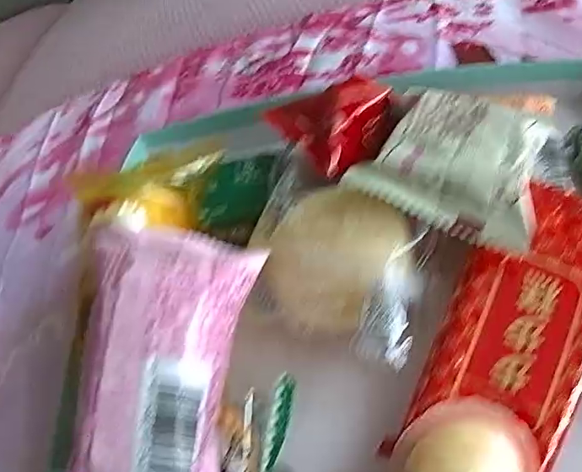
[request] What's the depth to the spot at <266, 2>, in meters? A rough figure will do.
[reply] Approx. 0.46 m.
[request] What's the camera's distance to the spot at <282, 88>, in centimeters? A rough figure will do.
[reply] Approx. 34 cm.
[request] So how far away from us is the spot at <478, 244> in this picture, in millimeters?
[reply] Approx. 177 mm.
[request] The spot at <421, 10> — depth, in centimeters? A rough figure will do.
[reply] Approx. 38 cm.
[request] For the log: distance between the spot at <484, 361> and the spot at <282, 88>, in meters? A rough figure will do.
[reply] Approx. 0.24 m.
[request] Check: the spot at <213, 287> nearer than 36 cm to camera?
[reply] Yes.
